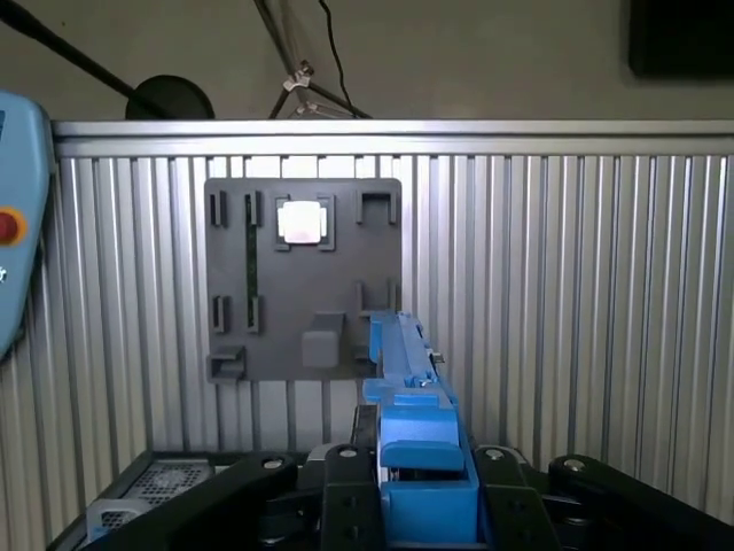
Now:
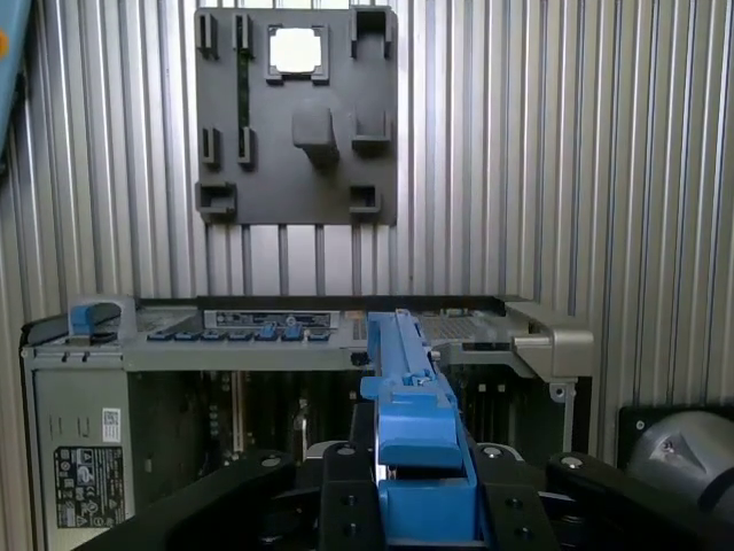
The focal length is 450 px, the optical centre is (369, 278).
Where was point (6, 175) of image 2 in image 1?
[23, 338]
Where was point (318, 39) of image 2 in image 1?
[324, 211]
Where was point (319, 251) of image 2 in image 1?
[325, 403]
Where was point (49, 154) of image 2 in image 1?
[65, 317]
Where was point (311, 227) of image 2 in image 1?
[317, 383]
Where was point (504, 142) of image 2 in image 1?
[504, 300]
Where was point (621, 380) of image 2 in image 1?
hidden
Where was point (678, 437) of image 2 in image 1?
out of view
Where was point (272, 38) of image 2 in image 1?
[280, 210]
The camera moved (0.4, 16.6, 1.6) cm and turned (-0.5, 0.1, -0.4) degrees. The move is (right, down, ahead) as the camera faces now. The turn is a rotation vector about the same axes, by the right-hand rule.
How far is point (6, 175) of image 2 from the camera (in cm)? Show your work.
Same point in image 1: (23, 338)
Lens distortion: small
Corrected for the turn = (23, 338) rotated by (0.5, -0.1, 0.4) degrees = (22, 332)
Shift in y = 332 − 175 = 157 px
Pixels from centre = 332 − 278 = 54 px
Depth = (focal length × move down − pixels from centre × move ahead) ÷ shift = (450 × 16.6 − 54 × 1.6) ÷ 157 = (7470 − 86.4) ÷ 157 = 7383.6 ÷ 157 = 47.0 cm
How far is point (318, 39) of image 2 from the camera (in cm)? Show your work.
Same point in image 1: (324, 211)
Lens distortion: small
Corrected for the turn = (324, 211) rotated by (0.5, -0.1, 0.4) degrees = (324, 207)
Shift in y = 207 − 39 = 168 px
Pixels from centre = 207 − 278 = -71 px
Depth = (focal length × move down − pixels from centre × move ahead) ÷ shift = (450 × 16.6 − (-71) × 1.6) ÷ 168 = (7470 − (-113.6)) ÷ 168 = 7583.6 ÷ 168 = 45.1 cm
